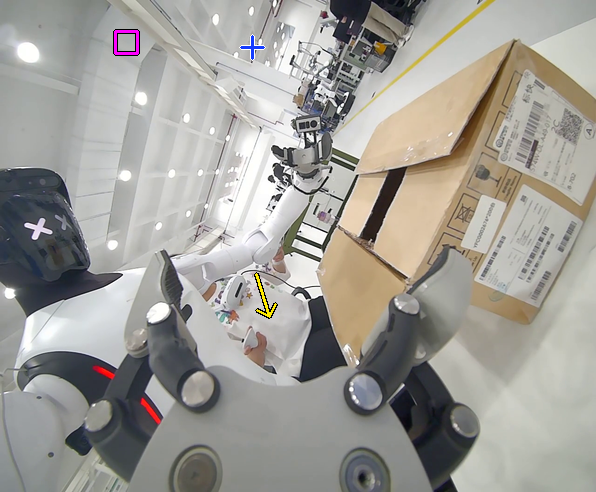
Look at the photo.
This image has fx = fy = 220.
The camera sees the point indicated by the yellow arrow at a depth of ninety-seven centimetres.
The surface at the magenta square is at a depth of three hundred fifty-eight centimetres.
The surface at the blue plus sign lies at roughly six hundred twelve centimetres from the camera.
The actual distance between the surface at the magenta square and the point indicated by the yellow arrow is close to five hundred thirty-seven centimetres.
